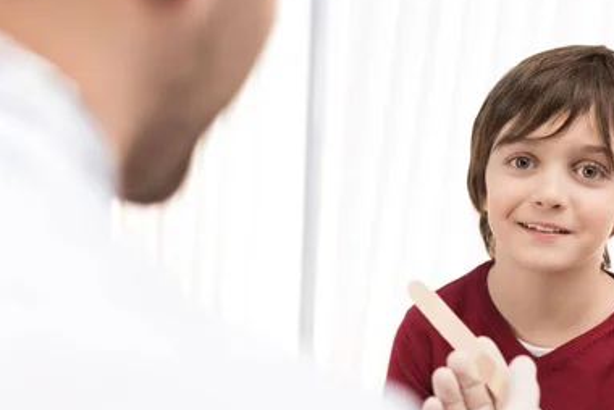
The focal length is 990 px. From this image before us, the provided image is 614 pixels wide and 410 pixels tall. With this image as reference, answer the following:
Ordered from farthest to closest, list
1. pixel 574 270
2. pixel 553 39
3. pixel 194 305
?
pixel 553 39, pixel 574 270, pixel 194 305

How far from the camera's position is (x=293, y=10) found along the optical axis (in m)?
2.00

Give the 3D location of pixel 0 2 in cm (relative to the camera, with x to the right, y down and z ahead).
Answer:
(-8, -5, 27)

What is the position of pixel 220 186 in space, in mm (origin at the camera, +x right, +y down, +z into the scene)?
(-179, -38, 2085)

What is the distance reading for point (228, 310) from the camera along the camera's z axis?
2.13m

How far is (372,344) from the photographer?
1.99 metres

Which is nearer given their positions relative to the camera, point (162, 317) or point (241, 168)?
point (162, 317)

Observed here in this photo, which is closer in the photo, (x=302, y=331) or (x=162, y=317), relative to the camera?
(x=162, y=317)

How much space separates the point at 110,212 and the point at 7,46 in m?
0.05

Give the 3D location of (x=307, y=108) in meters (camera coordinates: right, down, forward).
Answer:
(0.00, -0.19, 2.01)

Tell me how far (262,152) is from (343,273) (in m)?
0.30

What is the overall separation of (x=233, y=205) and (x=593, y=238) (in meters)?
1.18

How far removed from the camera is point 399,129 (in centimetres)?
194

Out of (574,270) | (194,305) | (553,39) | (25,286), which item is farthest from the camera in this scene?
(553,39)

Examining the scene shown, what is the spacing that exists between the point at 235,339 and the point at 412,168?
5.62 ft

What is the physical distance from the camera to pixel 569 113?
0.97 m

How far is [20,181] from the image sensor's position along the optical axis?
228 mm

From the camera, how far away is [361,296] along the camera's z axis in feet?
6.56

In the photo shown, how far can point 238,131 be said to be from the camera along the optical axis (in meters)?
2.06

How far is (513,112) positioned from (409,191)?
925 mm

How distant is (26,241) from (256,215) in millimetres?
1858

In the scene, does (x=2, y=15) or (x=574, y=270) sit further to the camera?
(x=574, y=270)

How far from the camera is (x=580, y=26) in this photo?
1.82 m
